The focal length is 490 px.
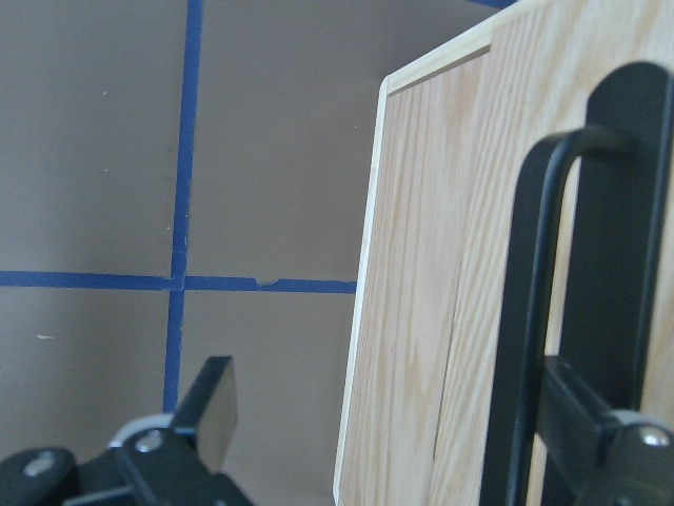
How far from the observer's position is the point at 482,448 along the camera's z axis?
216mm

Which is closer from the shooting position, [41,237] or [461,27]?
[41,237]

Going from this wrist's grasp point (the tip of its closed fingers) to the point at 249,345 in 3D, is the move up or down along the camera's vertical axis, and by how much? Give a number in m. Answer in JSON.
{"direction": "down", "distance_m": 0.030}

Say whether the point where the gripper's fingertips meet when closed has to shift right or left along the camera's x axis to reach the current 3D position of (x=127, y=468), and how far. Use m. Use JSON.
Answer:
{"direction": "left", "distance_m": 0.052}

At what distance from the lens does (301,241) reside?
14.29 inches

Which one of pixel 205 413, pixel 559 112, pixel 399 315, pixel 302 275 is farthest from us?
pixel 302 275

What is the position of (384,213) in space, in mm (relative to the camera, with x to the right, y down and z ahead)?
(27, -26, 342)

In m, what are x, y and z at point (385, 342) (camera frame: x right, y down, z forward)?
(0.026, 0.059, 0.322)

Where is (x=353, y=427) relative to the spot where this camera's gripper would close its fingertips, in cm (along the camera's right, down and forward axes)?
(-0.6, 9.1, 20.4)

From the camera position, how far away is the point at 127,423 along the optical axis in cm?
34.0

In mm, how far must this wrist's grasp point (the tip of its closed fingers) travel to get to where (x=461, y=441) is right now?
97

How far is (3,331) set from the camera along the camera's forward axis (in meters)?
0.310

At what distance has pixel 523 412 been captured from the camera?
13.6cm

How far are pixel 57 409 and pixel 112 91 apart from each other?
212mm

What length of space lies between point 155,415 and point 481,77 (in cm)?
30.2

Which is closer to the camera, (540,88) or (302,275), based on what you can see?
(540,88)

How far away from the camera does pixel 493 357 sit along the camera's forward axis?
8.29 inches

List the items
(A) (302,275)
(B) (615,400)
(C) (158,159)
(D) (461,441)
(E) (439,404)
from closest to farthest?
(B) (615,400), (D) (461,441), (E) (439,404), (C) (158,159), (A) (302,275)

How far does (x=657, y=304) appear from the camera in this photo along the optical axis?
136 mm

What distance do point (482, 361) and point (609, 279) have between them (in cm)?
8.6

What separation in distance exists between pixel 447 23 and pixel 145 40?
0.218 meters

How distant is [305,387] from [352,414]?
0.041 metres

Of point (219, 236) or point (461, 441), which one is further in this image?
point (219, 236)

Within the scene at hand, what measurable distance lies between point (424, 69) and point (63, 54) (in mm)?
222

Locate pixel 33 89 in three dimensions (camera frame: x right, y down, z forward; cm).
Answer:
(-19.1, -9.9, 29.9)

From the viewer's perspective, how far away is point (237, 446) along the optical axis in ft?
1.205

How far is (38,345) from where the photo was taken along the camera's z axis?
1.042 feet
